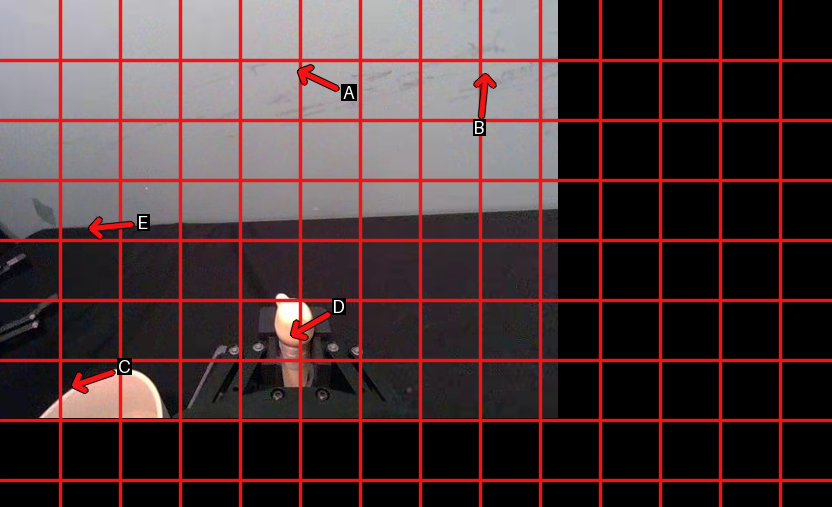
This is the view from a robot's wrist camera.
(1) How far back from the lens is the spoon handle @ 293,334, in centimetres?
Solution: 14.0 centimetres.
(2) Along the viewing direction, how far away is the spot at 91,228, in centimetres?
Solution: 69.4 centimetres.
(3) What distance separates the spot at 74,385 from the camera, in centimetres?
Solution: 38.6 centimetres.
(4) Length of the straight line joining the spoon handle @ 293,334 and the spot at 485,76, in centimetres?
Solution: 30.9 centimetres.
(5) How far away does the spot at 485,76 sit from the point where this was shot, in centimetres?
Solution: 31.5 centimetres.
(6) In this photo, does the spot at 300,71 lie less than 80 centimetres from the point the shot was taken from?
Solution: Yes.
